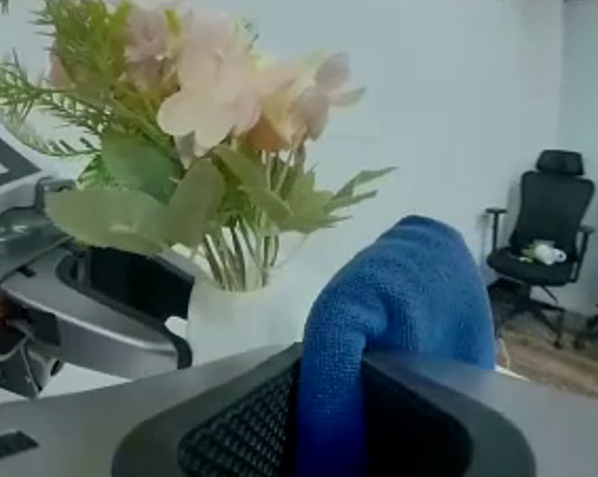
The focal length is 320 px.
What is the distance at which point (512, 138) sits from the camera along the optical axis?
1828 millimetres

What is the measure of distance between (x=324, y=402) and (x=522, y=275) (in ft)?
6.58

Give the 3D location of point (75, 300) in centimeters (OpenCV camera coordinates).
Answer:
(-10.2, 3.1, 13.5)

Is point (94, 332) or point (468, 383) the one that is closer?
point (468, 383)

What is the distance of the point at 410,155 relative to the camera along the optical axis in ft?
4.22

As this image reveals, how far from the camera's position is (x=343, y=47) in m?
0.96

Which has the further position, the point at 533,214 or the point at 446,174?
the point at 533,214

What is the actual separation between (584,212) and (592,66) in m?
1.04

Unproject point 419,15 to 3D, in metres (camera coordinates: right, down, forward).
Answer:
(0.502, -0.948, 1.092)

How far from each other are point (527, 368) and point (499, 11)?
2130mm

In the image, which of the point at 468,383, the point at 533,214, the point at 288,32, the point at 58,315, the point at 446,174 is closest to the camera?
the point at 468,383

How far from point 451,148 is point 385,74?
1.960 ft

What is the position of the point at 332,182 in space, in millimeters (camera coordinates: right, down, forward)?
(116, -194, 1096)

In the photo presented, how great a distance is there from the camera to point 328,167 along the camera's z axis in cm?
107.1

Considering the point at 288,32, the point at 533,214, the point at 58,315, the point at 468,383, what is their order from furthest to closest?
the point at 533,214, the point at 288,32, the point at 58,315, the point at 468,383

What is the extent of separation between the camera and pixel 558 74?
162.2 centimetres

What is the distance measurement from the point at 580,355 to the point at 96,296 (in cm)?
222.5

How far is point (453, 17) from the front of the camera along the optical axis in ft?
3.98

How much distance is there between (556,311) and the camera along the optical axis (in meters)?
1.83

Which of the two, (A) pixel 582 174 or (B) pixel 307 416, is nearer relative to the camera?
(B) pixel 307 416

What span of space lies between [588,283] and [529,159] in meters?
1.02

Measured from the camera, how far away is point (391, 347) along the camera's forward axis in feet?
0.30

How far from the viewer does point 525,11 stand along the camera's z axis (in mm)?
1613
